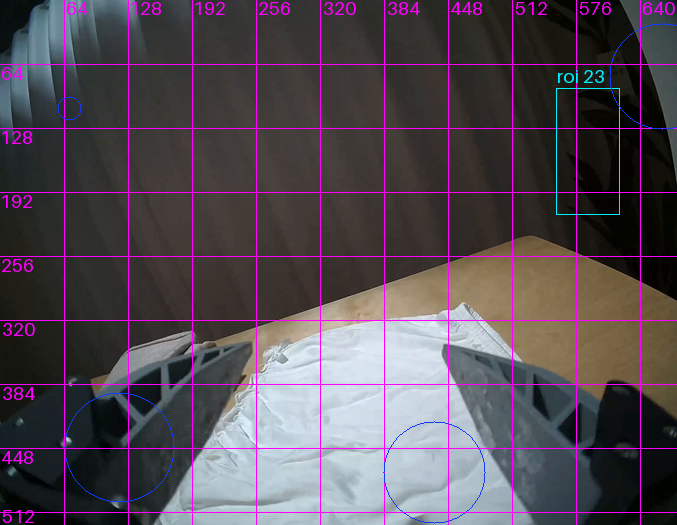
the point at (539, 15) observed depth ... 29.8 inches
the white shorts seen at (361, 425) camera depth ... 9.2 inches
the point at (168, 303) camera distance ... 48.7 inches
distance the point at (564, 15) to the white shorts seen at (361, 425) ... 43.7 inches
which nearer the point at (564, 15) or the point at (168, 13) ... The point at (564, 15)
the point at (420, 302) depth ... 16.6 inches
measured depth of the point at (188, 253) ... 45.8 inches
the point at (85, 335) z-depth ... 53.5 inches
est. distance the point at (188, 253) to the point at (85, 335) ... 34.3 inches
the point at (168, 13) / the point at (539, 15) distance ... 53.7 inches
